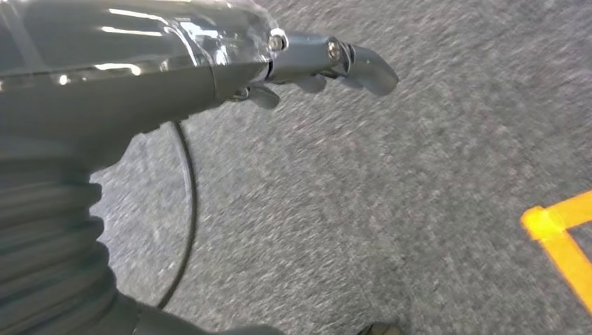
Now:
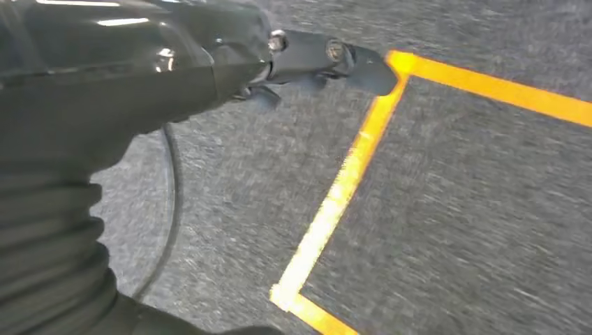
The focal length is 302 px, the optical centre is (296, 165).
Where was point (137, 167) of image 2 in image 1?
[141, 154]
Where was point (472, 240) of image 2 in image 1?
[477, 213]
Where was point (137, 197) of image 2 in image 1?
[142, 184]
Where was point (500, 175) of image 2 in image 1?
[505, 147]
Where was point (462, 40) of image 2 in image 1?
[463, 13]
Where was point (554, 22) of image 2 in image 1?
out of view
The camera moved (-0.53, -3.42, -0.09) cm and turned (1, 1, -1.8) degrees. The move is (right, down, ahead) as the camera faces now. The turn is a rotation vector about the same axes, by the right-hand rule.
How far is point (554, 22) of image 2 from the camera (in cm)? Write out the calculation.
In image 1: out of view, so can't triangulate
Depth by eye: about 65.1 cm
